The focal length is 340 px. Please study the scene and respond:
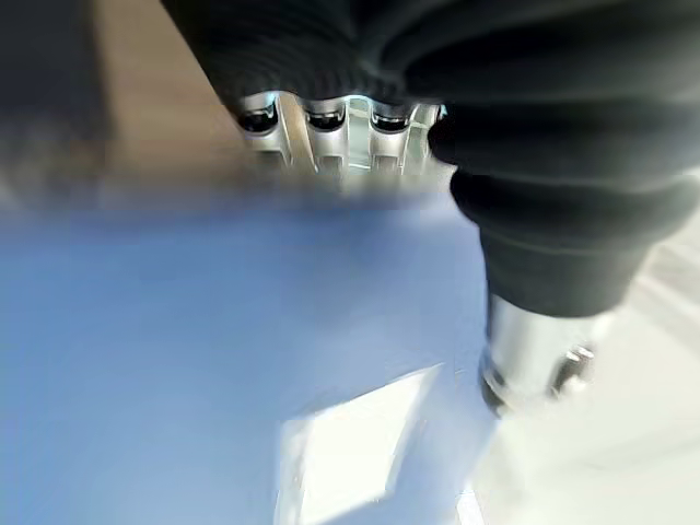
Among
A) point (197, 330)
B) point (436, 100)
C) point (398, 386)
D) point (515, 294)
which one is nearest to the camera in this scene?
point (436, 100)

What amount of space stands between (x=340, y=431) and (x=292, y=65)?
0.145 m

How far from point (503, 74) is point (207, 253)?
0.085m

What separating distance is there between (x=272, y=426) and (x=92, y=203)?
9.9cm

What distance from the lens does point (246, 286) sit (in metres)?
0.105

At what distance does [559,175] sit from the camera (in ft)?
0.168

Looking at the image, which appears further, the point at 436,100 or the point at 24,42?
the point at 24,42

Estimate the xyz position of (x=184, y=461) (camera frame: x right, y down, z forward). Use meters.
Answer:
(-0.064, 0.067, 0.127)

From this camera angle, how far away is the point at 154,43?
128mm

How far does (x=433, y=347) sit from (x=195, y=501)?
11.6 centimetres

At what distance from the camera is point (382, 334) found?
0.130m

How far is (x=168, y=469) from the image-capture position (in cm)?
12.7

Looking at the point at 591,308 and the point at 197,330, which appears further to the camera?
the point at 197,330

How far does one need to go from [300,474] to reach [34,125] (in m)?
0.174

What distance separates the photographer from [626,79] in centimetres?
3.9

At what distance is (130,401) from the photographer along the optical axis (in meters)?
0.101

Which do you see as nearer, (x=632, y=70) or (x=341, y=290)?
(x=632, y=70)

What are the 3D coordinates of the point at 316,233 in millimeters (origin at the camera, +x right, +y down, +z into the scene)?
(-12, -14, 101)

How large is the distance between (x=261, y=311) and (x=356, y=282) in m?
0.032

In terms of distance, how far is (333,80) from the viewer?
0.074 meters

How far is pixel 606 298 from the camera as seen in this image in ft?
0.230

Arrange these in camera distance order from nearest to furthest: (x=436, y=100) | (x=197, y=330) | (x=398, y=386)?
1. (x=436, y=100)
2. (x=197, y=330)
3. (x=398, y=386)

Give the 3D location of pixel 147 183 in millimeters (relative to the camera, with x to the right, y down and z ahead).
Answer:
(-47, -22, 77)
